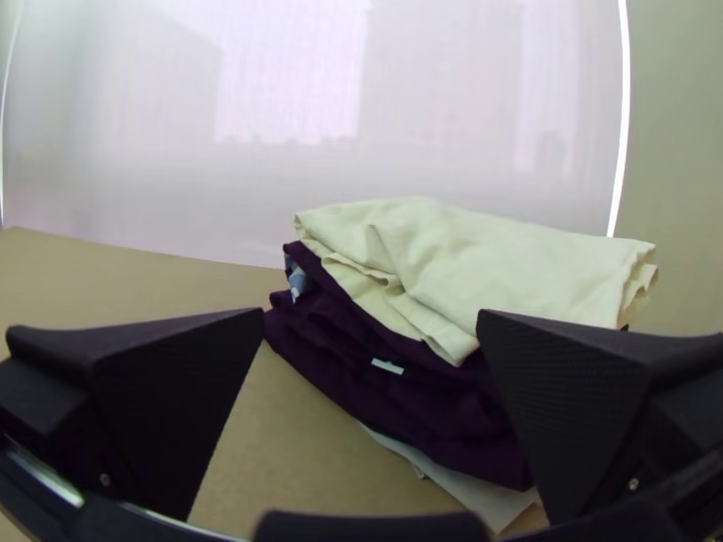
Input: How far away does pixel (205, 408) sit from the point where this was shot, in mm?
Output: 74mm
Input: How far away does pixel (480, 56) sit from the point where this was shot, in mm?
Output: 549mm
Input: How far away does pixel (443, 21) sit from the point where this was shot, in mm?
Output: 529mm
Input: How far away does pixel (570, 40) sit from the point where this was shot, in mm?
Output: 515mm
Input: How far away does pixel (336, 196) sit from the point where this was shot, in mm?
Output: 655mm
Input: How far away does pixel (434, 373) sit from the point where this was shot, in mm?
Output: 197mm
